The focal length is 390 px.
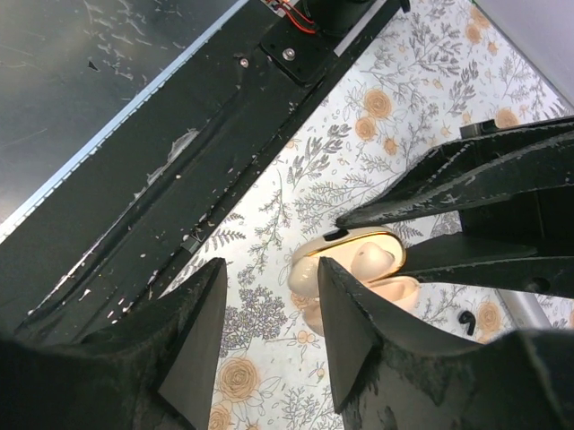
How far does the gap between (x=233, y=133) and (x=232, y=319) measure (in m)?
0.193

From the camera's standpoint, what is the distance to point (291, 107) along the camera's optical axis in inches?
17.49

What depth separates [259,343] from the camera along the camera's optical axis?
38.5 cm

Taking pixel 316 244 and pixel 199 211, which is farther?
pixel 199 211

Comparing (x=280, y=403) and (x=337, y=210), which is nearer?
(x=280, y=403)

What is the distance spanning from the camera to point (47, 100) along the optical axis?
351 mm

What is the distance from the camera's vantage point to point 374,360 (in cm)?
6.5

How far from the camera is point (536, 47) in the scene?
67.3 cm

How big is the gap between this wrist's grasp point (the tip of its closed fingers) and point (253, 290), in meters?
0.251

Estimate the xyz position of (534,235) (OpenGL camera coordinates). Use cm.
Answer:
(11.7, -1.0, -18.6)

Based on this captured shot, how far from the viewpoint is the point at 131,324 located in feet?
0.272

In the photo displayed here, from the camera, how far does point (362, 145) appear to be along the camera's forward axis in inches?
18.54

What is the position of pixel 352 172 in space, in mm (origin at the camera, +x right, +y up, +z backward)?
(76, 50, -458)

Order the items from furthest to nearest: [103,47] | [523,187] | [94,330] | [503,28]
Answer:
[503,28], [103,47], [94,330], [523,187]

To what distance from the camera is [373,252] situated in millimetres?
172

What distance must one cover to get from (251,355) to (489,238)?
261 mm

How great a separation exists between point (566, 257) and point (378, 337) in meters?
0.126

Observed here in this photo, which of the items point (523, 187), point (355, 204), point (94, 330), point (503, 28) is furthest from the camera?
point (503, 28)

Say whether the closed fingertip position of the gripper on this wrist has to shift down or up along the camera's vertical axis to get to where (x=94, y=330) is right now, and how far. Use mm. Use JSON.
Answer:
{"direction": "down", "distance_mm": 81}

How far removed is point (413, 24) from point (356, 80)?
13.8 centimetres

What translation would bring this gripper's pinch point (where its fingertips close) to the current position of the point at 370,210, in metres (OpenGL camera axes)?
(0.047, 0.022, -0.042)

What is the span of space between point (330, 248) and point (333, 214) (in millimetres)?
266

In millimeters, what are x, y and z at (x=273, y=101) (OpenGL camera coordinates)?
(-15, 127, -437)

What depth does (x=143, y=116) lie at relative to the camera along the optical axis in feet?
1.243

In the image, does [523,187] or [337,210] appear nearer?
[523,187]

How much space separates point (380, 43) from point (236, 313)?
1.266 feet

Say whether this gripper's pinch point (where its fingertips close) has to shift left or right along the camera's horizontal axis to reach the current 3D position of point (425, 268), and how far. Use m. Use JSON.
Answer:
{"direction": "right", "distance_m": 0.070}
